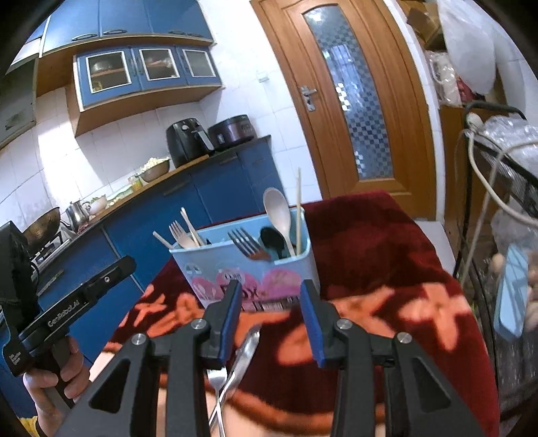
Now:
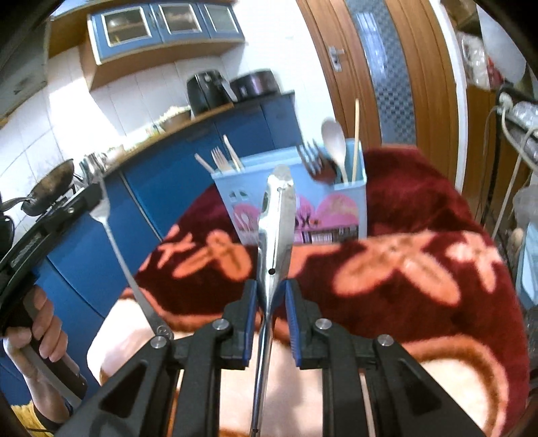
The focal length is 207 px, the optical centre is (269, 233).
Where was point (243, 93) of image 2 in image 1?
[220, 141]
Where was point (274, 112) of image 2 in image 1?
[251, 158]
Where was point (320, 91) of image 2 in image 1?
[295, 133]
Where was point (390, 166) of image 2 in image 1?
[353, 216]
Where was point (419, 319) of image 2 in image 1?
hidden
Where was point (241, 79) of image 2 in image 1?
[218, 125]
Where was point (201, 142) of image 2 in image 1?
[178, 195]
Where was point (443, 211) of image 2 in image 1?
[403, 264]
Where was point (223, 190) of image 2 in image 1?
[181, 263]
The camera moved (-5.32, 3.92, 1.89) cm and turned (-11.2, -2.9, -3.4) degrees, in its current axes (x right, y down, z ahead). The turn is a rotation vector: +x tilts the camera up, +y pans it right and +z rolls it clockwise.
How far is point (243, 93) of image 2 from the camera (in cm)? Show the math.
In image 1: (220, 141)
Lens distortion: too large to triangulate
Depth ~ 112.9 cm
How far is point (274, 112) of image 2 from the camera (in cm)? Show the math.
In image 1: (251, 158)
Lens distortion: too large to triangulate
Depth ~ 113.1 cm
